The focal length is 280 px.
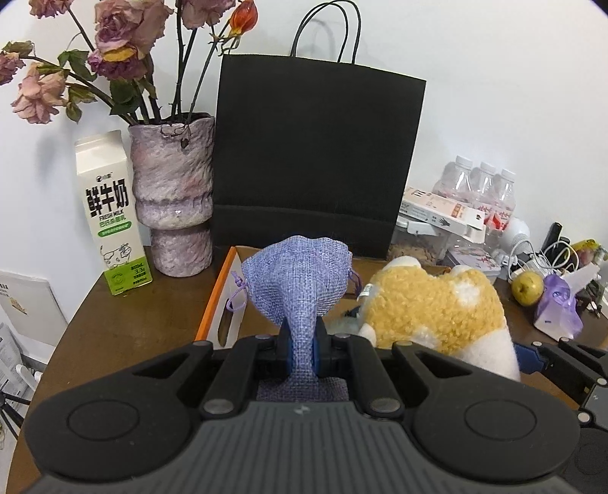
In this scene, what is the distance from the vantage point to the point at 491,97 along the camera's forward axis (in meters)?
0.377

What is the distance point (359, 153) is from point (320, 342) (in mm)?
282

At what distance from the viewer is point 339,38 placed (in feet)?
1.114

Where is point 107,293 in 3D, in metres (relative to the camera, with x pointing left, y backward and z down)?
(0.302, -0.360, 0.063)

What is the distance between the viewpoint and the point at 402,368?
8.0cm

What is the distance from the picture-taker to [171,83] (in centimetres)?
35.9

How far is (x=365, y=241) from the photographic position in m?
0.396

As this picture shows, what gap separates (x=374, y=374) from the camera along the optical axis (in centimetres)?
7.3

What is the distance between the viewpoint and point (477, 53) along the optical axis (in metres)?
0.333

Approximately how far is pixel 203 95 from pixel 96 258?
0.429m

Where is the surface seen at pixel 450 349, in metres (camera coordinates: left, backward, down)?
(-0.082, -0.136, 0.054)

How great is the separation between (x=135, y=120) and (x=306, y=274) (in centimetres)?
32.6

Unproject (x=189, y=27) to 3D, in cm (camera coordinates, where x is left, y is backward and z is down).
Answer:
(11.1, -19.5, -22.0)

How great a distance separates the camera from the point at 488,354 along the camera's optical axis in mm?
131

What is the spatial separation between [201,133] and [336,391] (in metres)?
0.332

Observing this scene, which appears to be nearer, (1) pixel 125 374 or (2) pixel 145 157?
(1) pixel 125 374

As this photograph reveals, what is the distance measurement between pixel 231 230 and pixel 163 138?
0.511 ft

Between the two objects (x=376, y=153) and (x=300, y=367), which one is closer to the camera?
(x=300, y=367)

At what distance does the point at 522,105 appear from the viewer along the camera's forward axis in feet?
1.239

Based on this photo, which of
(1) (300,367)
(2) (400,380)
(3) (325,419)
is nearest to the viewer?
(3) (325,419)

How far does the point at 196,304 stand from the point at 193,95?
32.0 centimetres

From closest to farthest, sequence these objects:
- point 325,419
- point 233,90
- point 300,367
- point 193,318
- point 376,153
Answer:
point 325,419
point 300,367
point 233,90
point 376,153
point 193,318
